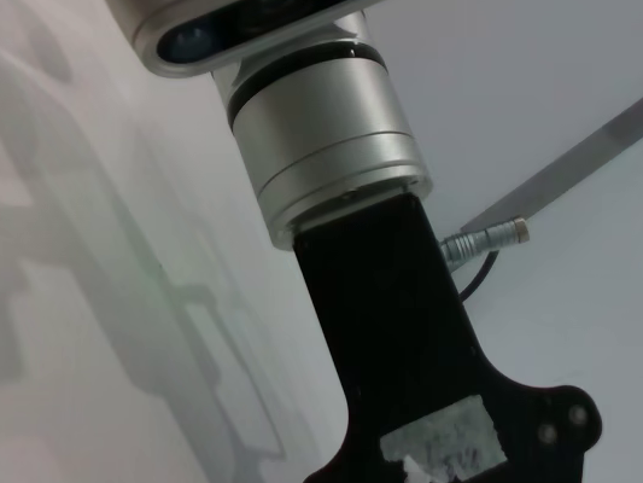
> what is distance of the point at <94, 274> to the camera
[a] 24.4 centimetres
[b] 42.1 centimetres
a
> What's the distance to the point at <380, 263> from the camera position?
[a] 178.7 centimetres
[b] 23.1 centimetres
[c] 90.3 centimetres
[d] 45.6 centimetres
b
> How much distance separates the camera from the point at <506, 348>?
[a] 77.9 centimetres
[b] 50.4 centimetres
a
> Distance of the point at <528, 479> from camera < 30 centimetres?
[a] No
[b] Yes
b
